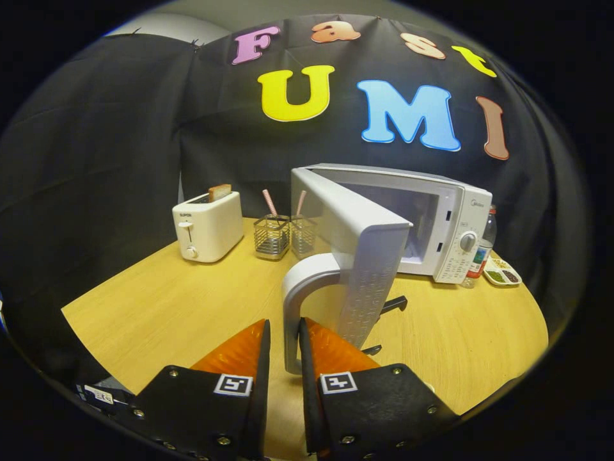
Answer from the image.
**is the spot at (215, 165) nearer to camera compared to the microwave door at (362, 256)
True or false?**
false

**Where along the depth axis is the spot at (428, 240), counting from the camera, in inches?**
15.8 in

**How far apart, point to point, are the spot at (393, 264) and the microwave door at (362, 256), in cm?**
2.3 cm

